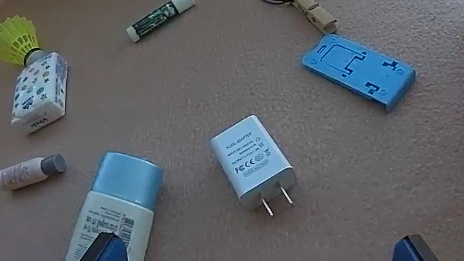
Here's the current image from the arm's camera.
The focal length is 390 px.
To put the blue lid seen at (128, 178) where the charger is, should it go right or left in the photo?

right

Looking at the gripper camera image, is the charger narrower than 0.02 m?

Nope.

